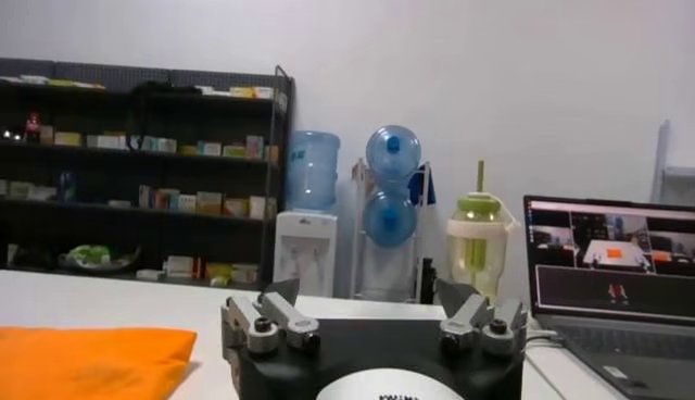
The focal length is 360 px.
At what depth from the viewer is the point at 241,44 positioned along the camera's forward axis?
2.124 m

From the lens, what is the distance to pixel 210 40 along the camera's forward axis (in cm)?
213.2

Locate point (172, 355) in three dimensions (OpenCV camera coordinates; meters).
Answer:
(-0.214, 0.184, 0.421)

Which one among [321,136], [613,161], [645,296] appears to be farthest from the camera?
[613,161]

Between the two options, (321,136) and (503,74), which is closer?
(321,136)

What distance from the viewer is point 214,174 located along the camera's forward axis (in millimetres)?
2134

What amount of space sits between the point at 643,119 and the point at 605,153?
0.935ft

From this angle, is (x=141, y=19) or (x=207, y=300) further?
(x=141, y=19)

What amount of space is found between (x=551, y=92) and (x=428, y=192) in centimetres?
100.6

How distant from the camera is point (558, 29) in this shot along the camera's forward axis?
2.029m

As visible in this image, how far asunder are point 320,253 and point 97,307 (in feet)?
3.894

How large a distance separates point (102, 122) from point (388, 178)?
1776 millimetres

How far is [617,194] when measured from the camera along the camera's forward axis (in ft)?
6.712

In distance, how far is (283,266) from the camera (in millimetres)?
1773

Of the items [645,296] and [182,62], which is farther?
[182,62]

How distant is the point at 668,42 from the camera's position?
200.1 centimetres

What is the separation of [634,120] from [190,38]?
265.6 cm

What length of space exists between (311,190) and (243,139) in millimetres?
604

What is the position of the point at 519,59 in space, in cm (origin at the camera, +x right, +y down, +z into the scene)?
(97.4, -82.2, 204.7)

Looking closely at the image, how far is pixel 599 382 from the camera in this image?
46.6 centimetres

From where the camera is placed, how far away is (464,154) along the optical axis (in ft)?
6.841

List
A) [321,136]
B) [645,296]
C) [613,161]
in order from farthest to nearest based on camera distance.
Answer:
[613,161] > [321,136] > [645,296]

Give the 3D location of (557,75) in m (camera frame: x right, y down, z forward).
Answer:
(1.191, -0.726, 2.039)
